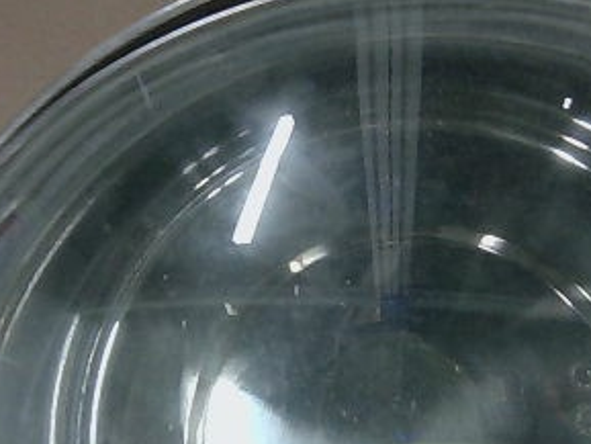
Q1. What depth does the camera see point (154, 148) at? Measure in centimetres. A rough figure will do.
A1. 21 cm

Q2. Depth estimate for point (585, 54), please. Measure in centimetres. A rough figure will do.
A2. 19 cm

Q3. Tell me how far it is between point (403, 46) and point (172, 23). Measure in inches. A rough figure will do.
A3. 2 in

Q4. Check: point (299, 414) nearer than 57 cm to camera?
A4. yes

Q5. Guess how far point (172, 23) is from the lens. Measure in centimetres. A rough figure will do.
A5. 19 cm

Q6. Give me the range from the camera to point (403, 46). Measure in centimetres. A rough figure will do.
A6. 20 cm

